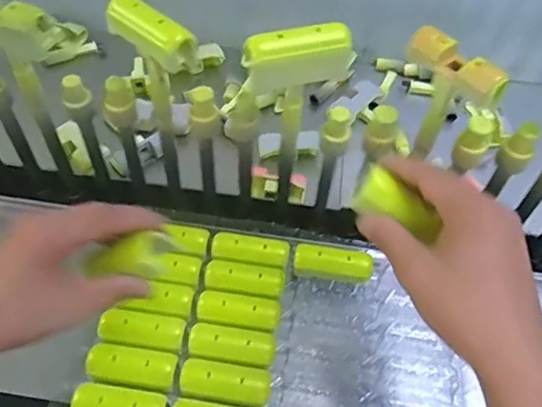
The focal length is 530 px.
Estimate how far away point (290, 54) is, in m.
0.38
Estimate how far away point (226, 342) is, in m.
0.47
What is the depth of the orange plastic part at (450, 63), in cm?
38.5
